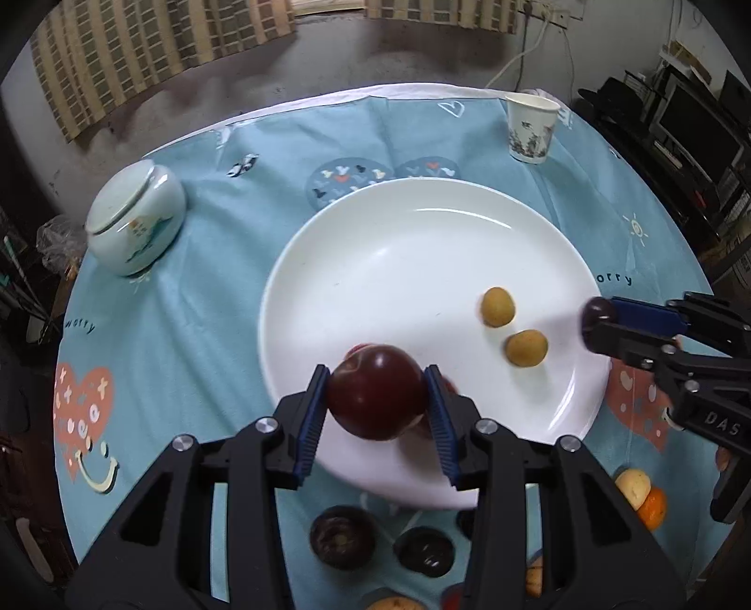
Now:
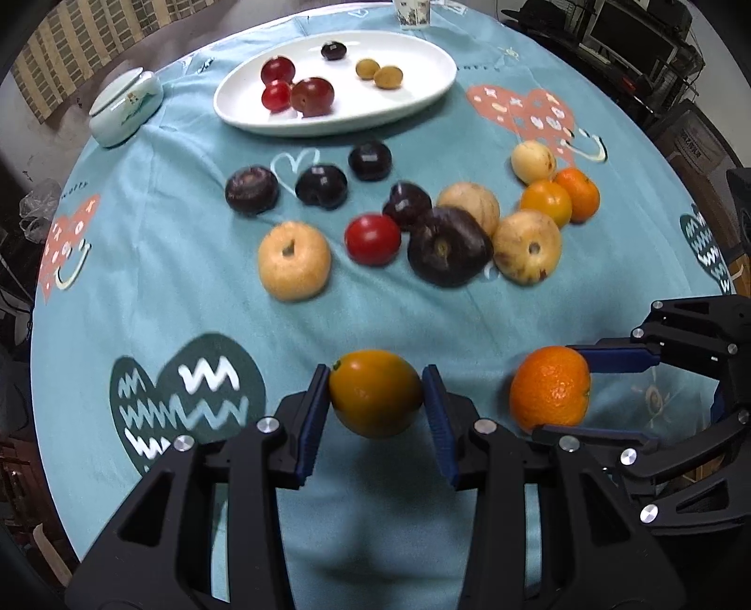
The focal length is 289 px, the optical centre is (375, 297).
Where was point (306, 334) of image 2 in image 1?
out of view
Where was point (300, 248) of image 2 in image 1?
out of view
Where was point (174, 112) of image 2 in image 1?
[198, 268]
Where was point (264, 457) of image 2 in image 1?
on the gripper
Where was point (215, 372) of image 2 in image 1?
out of view
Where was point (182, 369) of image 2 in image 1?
out of view
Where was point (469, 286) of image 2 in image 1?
out of view
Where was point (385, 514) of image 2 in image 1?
out of view
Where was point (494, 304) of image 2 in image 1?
out of view
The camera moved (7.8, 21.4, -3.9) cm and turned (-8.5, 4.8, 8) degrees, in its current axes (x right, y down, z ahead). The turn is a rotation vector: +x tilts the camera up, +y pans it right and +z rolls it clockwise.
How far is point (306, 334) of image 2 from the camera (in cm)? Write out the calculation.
Match in image 1: out of view, so can't triangulate
Depth ≈ 16.0 cm
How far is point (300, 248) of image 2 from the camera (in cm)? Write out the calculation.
Match in image 1: out of view, so can't triangulate
Depth ≈ 15.3 cm
